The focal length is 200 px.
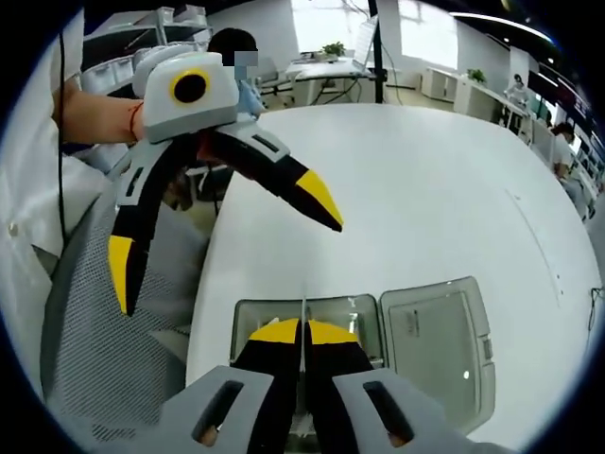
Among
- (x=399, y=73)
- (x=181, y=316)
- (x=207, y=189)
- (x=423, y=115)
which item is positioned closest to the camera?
(x=181, y=316)

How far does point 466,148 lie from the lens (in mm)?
349

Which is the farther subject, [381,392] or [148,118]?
[148,118]

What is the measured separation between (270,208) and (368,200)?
141 mm

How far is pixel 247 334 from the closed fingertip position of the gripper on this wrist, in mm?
65

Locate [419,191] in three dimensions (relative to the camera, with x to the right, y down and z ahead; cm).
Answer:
(18.2, -6.3, 27.2)

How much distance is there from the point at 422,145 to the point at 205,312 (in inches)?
19.77

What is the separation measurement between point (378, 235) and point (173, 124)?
0.794ft

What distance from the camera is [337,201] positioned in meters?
0.279

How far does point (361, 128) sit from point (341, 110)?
157 mm

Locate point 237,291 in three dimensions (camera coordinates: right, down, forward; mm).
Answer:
(-75, 69, 213)

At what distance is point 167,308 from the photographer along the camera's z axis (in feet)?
0.628

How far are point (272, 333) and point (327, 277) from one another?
13.1 centimetres

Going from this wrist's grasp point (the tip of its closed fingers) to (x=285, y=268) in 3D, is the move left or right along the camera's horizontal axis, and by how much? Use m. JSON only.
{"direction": "left", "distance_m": 0.024}

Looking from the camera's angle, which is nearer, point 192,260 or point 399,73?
point 192,260

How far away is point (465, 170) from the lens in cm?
29.5

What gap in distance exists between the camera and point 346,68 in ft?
1.861

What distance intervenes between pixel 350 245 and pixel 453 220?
165mm

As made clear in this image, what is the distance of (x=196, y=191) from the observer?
94.0cm

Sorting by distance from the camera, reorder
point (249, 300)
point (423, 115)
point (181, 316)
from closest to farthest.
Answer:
point (249, 300)
point (181, 316)
point (423, 115)

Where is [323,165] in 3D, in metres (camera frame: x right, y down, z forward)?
(0.037, -0.118, 0.341)

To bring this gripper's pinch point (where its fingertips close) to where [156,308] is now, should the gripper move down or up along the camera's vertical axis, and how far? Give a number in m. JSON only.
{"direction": "down", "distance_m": 0.031}

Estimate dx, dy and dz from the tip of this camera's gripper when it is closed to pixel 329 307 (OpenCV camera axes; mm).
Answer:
(17, 0, 27)

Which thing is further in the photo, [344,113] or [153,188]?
[344,113]

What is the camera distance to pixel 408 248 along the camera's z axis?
217 millimetres

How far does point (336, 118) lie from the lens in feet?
1.572

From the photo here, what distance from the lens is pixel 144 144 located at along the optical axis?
0.113 metres
